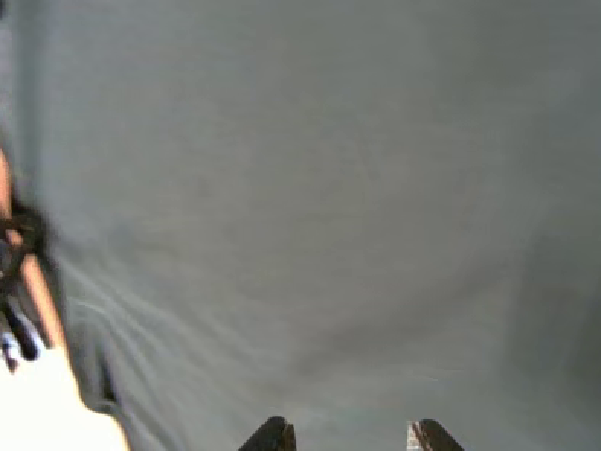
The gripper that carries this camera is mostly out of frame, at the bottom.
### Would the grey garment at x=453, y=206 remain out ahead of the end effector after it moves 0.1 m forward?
nope

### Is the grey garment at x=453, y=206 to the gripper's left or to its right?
I'd say right.

